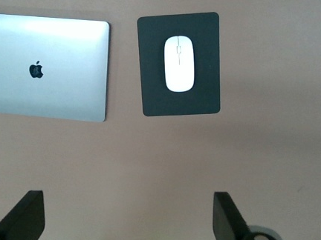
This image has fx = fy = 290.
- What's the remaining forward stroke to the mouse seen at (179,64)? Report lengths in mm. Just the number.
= 419
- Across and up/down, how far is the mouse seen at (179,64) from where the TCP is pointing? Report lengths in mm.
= 75 to the right, 94 up
